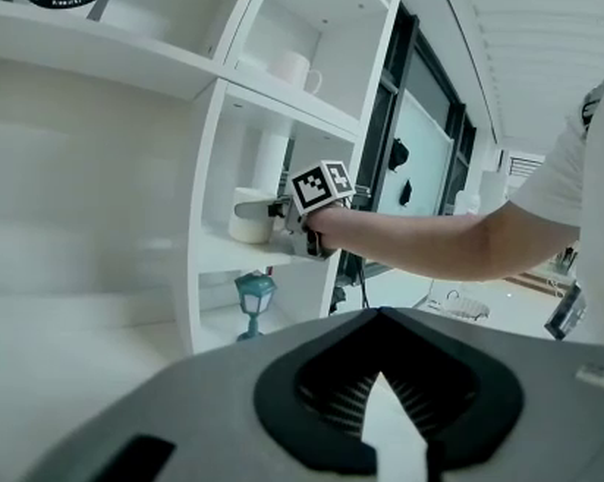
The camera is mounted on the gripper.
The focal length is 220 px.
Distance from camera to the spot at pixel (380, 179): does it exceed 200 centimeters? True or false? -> False.
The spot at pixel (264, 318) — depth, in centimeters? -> ~61.8 centimeters.
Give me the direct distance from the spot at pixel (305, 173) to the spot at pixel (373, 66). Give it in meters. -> ~0.291 meters.
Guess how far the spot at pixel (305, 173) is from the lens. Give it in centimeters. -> ~33.8 centimeters.
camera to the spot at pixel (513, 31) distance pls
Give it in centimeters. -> ~83.3 centimeters.
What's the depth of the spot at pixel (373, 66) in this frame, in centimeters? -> ~36.0 centimeters.
